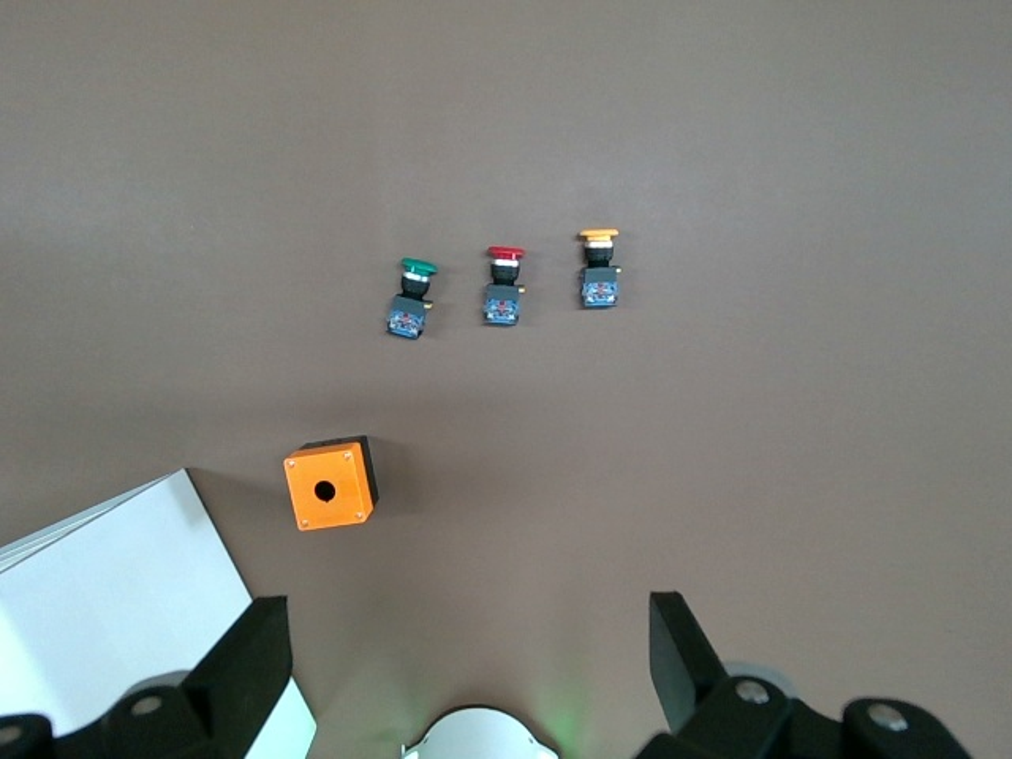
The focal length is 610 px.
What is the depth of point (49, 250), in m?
0.649
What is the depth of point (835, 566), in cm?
69.5
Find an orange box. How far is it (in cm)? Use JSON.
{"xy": [332, 481], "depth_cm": 62.0}
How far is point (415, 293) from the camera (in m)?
0.632
